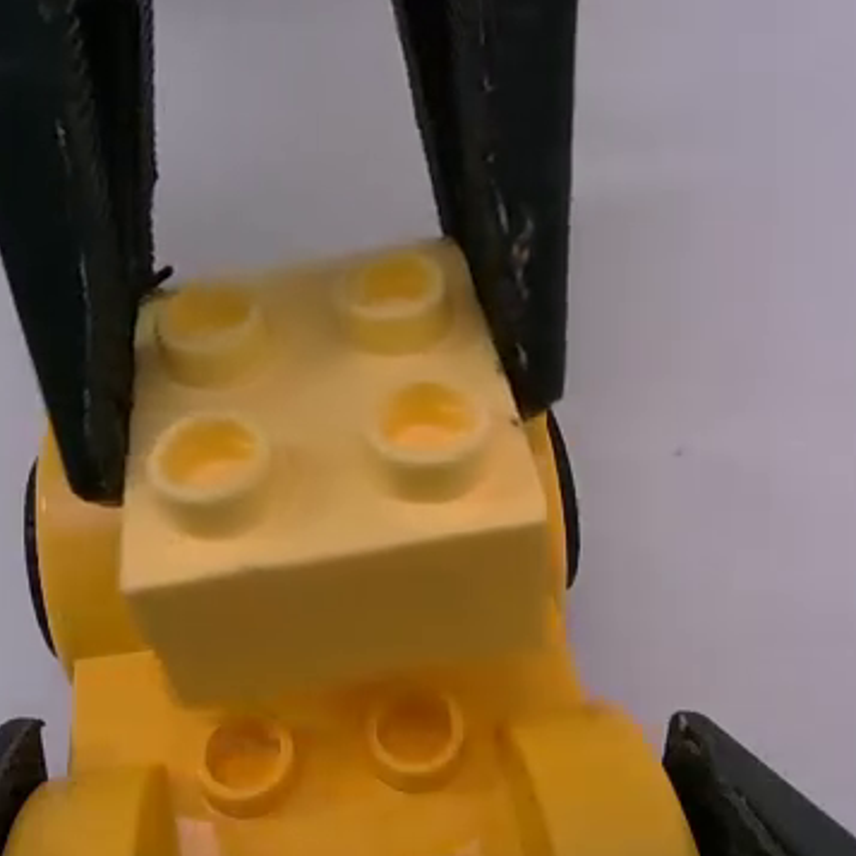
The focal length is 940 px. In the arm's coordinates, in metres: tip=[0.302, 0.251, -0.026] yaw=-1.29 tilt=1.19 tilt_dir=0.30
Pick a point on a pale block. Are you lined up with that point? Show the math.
Pale block: at (334, 593)
Spot straight below the gripper: (364, 773)
Offset right in the picture ≈ -0.001 m
Offset up in the picture ≈ 0.002 m
Picture right, in the arm's axes = (cos(yaw), sin(yaw)) = (cos(-1.29), sin(-1.29)) = (0.277, -0.961)
Picture up, in the arm's axes = (-sin(yaw), cos(yaw)) = (0.961, 0.277)
Move = offset right × picture right + offset up × picture up = -0.001 × (0.277, -0.961) + 0.002 × (0.961, 0.277) = (0.002, 0.002) m
Target = tip + move = (0.302, 0.251) + (0.002, 0.002) = (0.304, 0.253) m
Distance to move = √(0.002² + 0.002²) = 0.003 m
Lined up (within 0.02 m)? 0.003 < 0.02, so yes
